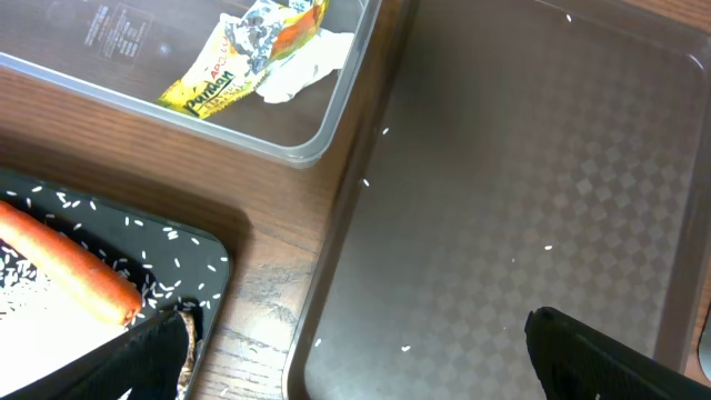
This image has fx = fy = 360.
Query: In a straight line, how far is the snack wrapper at pixel (256,39) from the fingertips? Tell me briefly.
Result: Something like 229 millimeters.
Query: gripper pushed 93 millimeters where it points... still short of the carrot at pixel (72,267)?
Result: yes
Query: How far left/right must the TCP travel to sit in line with the carrot at pixel (72,267)? Tell me briefly.
Result: 196 millimeters to the left, approximately.
